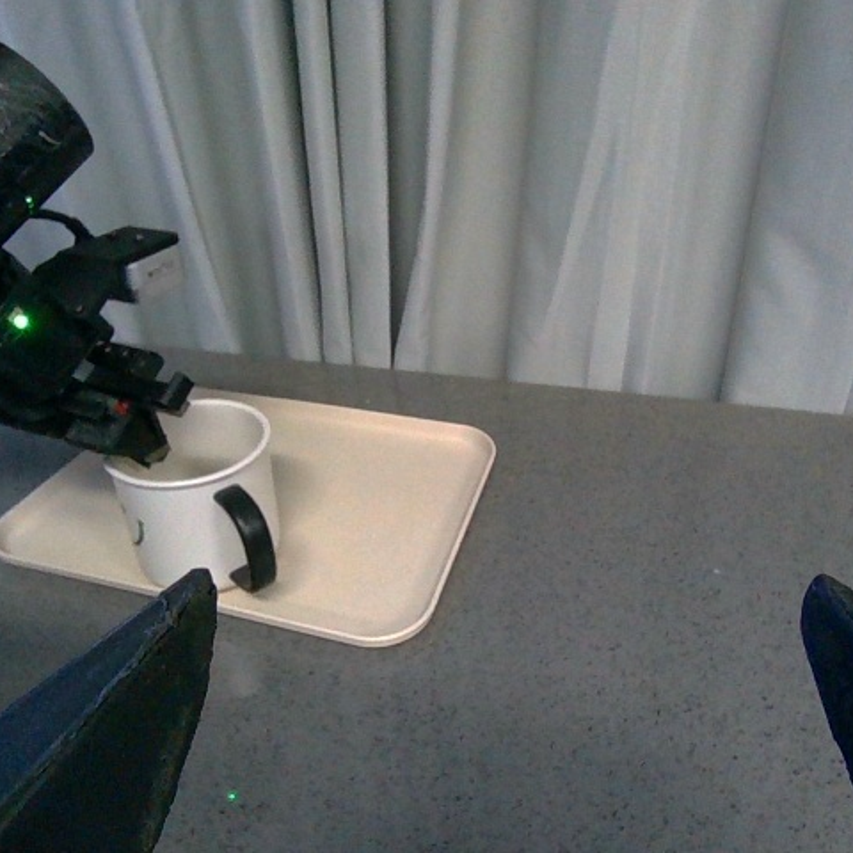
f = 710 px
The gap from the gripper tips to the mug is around 0.322 m.
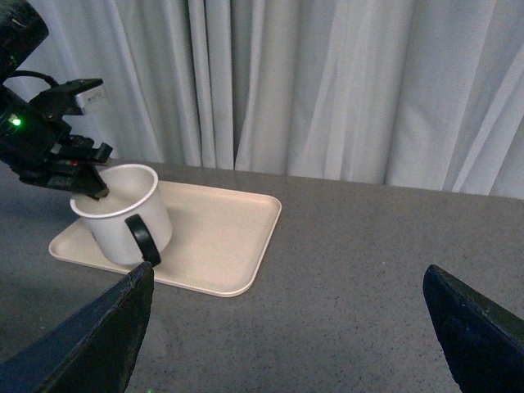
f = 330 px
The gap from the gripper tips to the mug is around 0.296 m.
